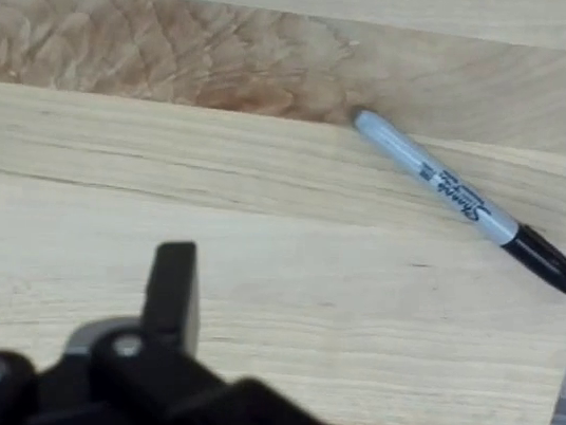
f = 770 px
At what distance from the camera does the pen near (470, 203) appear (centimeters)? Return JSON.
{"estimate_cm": 32.5}
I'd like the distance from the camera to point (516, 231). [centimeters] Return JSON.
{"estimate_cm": 33.2}
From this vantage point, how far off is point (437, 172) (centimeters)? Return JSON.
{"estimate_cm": 32.0}
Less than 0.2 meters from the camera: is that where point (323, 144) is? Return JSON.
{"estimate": false}
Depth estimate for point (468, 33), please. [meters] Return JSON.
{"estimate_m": 0.313}
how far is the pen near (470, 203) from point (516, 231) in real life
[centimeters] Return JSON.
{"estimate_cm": 2.5}
